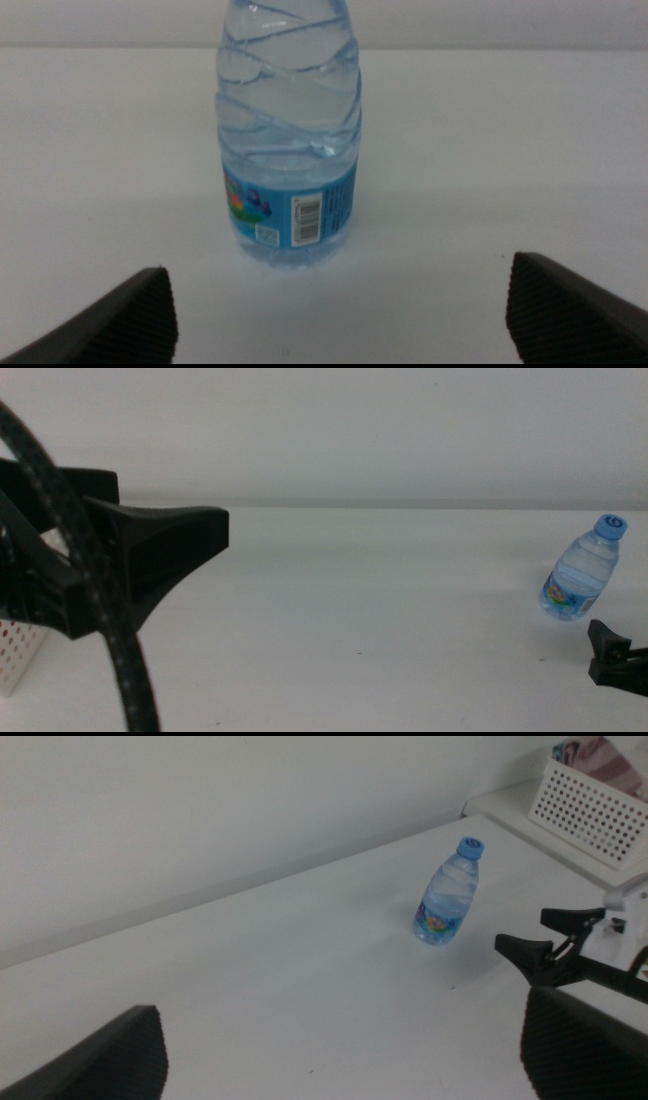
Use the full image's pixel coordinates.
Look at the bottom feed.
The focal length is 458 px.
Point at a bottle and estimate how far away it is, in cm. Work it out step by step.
Pixel: (447, 894)
Edge pixels: (431, 880), (472, 901)
Size in the image = √((472 - 431)² + (901 - 880)²) = 46 px
True size ≈ 6.2 cm
Depth = focal length · true size / size in the image = 458 · 6.2 / 46 = 61.7 cm
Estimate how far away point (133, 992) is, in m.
0.556
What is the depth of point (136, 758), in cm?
54.2
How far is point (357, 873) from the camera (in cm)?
77.0
